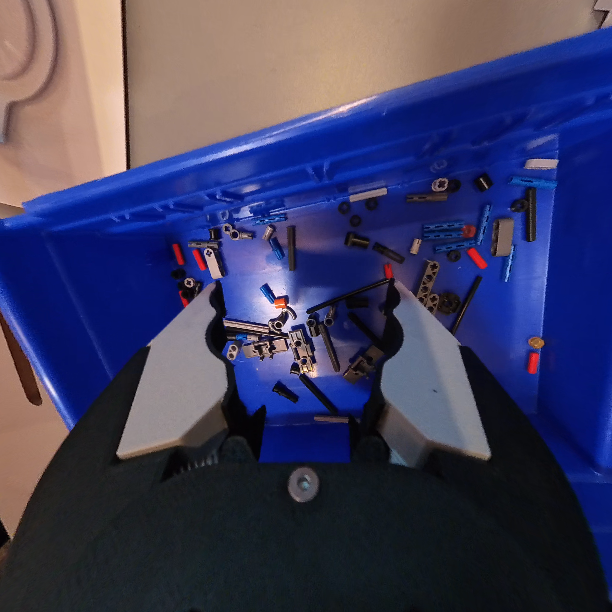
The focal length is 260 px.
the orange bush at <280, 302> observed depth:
19.3 cm
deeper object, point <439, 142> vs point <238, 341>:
point <238, 341>
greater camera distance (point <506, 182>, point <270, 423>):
point <270, 423>
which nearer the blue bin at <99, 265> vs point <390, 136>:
point <390, 136>
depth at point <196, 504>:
4.7 cm
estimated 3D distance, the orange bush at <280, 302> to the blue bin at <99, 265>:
11.2 cm
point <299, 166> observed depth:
10.0 cm
